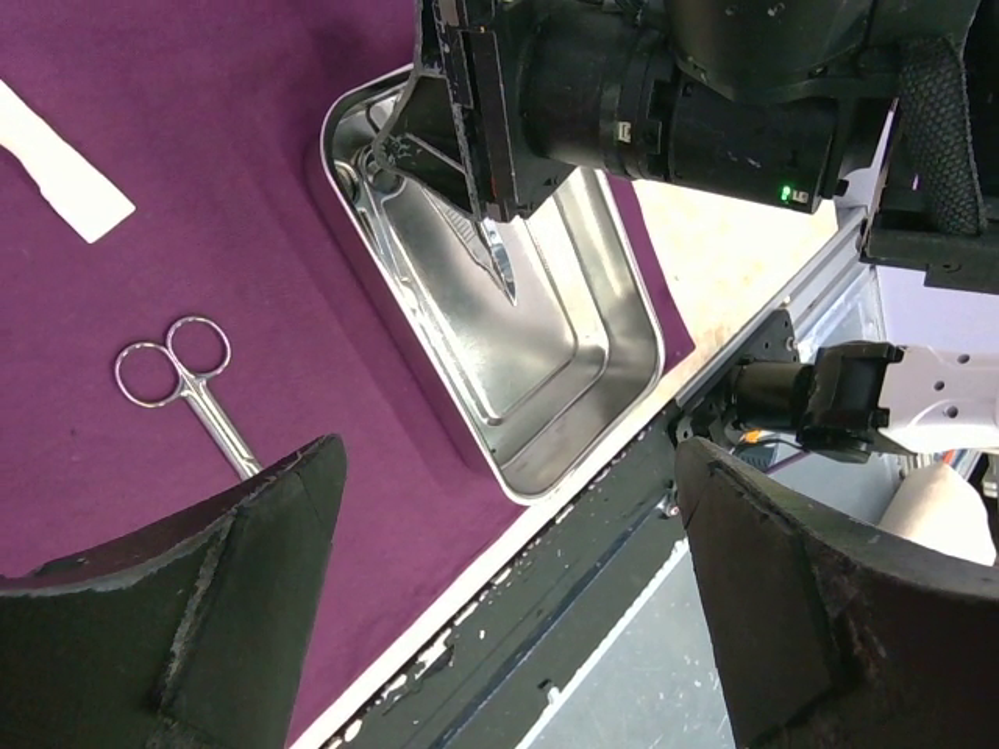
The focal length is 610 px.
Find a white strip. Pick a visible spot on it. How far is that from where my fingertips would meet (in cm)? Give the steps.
Where the fingertips would meet: pixel (511, 454), depth ≈ 14.9 cm
White strip: pixel (74, 188), depth ≈ 24.1 cm
Forward = object depth − fingertip depth = 24.1 − 14.9 = 9.2 cm
Right of the fingertips ≈ -17.4 cm
Down from the fingertips ≈ -9.4 cm
Distance = √(forward² + right² + down²) = √(9.2² + (-17.4)² + (-9.4)²) = 21.8 cm
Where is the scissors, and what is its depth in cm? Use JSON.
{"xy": [192, 383], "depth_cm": 27.6}
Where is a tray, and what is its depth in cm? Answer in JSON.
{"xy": [522, 323], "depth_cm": 39.5}
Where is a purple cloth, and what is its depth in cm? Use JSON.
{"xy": [195, 102], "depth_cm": 26.5}
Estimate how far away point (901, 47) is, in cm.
14.4
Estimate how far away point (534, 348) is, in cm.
40.3
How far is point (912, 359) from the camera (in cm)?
40.6
